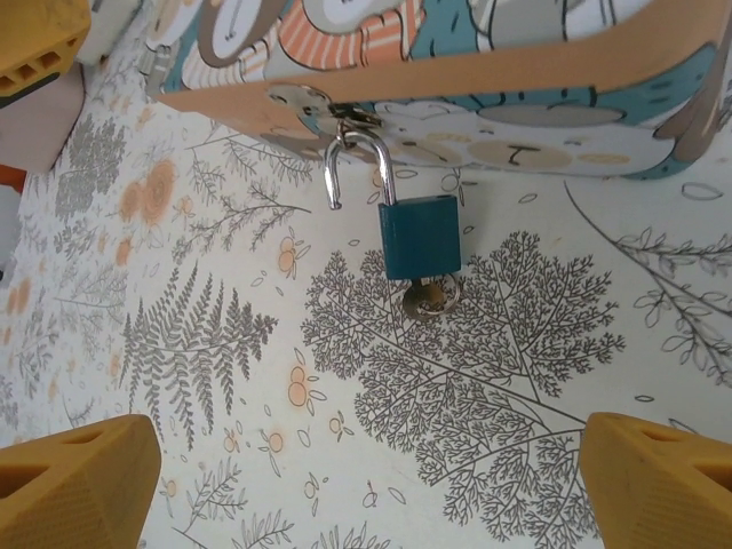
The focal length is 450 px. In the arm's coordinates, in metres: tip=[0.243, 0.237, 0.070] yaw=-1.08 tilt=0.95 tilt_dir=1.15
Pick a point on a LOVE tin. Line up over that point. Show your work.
LOVE tin: pixel (456, 46)
Going straight down, the gripper lands at: (493, 419)
Error right in the picture ≈ 0.034 m (measured in the arm's xy plane; from this camera angle, the point appears left of the landing spot)
Error up in the picture ≈ 0.067 m
Picture right, in the arm's axes = (cos(yaw), sin(yaw)) = (cos(-1.08), sin(-1.08)) = (0.471, -0.882)
Picture up, in the arm's axes = (-sin(yaw), cos(yaw)) = (0.882, 0.471)
Move = error right · picture right + error up · picture up = 0.034 · (0.471, -0.882) + 0.067 · (0.882, 0.471) = (0.075, 0.002) m
Target = tip + move = (0.243, 0.237) + (0.075, 0.002) = (0.318, 0.239) m
Distance to move = √(0.075² + 0.002²) = 0.075 m
Lined up before the move (within 0.02 m)? 0.075 ≥ 0.02, so no
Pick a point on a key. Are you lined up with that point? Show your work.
Key: pixel (431, 300)
Going straight down, the gripper lands at: (493, 419)
Error right in the picture ≈ -0.017 m
Error up in the picture ≈ 0.038 m
Picture right, in the arm's axes = (cos(yaw), sin(yaw)) = (cos(-1.08), sin(-1.08)) = (0.471, -0.882)
Picture up, in the arm's axes = (-sin(yaw), cos(yaw)) = (0.882, 0.471)
Move = error right · picture right + error up · picture up = -0.017 · (0.471, -0.882) + 0.038 · (0.882, 0.471) = (0.026, 0.033) m
Target = tip + move = (0.243, 0.237) + (0.026, 0.033) = (0.269, 0.270) m
Distance to move = √(0.026² + 0.033²) = 0.042 m
Lined up (within 0.02 m)? 0.042 ≥ 0.02, so no
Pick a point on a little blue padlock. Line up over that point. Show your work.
Little blue padlock: pixel (419, 237)
Going straight down, the gripper lands at: (493, 419)
Error right in the picture ≈ -0.011 m
Error up in the picture ≈ 0.056 m
Picture right, in the arm's axes = (cos(yaw), sin(yaw)) = (cos(-1.08), sin(-1.08)) = (0.471, -0.882)
Picture up, in the arm's axes = (-sin(yaw), cos(yaw)) = (0.882, 0.471)
Move = error right · picture right + error up · picture up = -0.011 · (0.471, -0.882) + 0.056 · (0.882, 0.471) = (0.044, 0.036) m
Target = tip + move = (0.243, 0.237) + (0.044, 0.036) = (0.287, 0.273) m
Distance to move = √(0.044² + 0.036²) = 0.057 m
Lined up before the move (within 0.02 m)? 0.057 ≥ 0.02, so no
